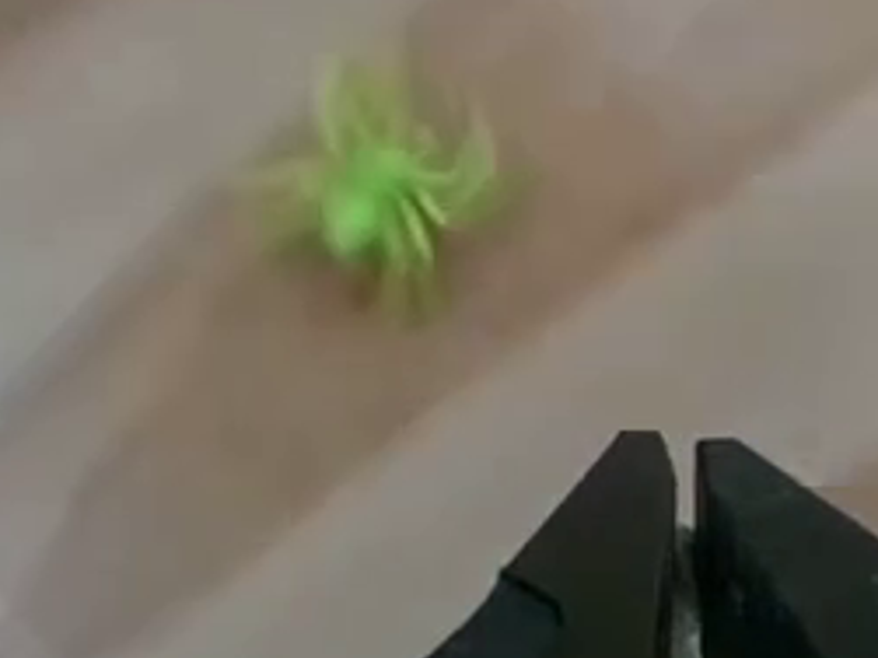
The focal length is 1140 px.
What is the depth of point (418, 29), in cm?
14.3
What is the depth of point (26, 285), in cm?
14.6
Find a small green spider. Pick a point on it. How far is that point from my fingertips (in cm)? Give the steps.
Where the fingertips would meet: at (684, 485), depth: about 11.0 cm
Small green spider: at (372, 194), depth: about 14.7 cm
Ahead = object depth - fingertip depth = 14.7 - 11.0 = 3.7 cm
Right of the fingertips: about -3.7 cm
Down from the fingertips: about -3.1 cm
Straight-line distance = sqrt(ahead^2 + right^2 + down^2) = sqrt(3.7^2 + (-3.7)^2 + (-3.1)^2) = 6.1 cm
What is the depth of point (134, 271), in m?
0.15
